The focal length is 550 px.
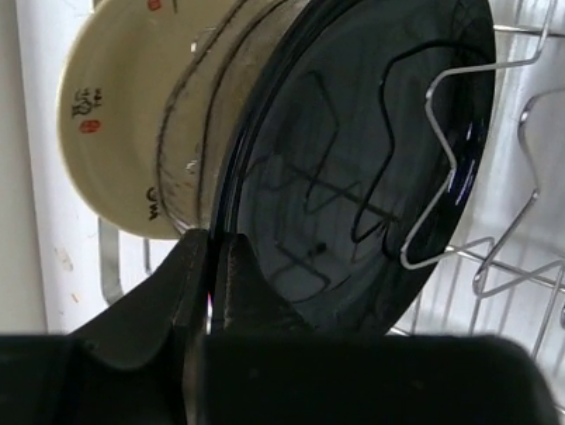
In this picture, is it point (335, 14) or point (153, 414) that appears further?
point (335, 14)

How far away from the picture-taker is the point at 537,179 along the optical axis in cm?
27.3

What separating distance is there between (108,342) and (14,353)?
42 mm

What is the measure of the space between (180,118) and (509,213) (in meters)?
0.17

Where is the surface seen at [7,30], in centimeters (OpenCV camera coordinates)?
(-27.1, -18.0, 51.3)

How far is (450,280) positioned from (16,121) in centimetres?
45.7

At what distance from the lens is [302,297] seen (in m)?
0.19

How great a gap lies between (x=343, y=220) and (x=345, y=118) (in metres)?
0.04

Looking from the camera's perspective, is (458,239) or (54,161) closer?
(458,239)

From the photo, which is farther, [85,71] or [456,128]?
[85,71]

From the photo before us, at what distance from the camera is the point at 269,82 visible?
0.14 meters

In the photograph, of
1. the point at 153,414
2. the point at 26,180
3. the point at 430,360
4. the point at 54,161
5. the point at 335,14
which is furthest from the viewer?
the point at 26,180

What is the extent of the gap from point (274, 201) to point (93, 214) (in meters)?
0.40

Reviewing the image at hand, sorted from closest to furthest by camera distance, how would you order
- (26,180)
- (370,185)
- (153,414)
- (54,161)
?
(153,414) < (370,185) < (54,161) < (26,180)

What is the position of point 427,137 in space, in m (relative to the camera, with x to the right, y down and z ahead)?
(0.050, -0.026, 0.195)

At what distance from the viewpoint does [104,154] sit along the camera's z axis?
0.883ft

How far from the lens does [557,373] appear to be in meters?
0.30

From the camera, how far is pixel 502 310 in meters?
0.31

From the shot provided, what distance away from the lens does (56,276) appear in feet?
1.99

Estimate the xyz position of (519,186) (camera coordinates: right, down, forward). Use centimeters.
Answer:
(11.6, -1.3, 28.1)

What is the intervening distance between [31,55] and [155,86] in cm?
30.8

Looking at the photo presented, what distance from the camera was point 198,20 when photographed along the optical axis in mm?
265

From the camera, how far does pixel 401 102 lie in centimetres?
17.9
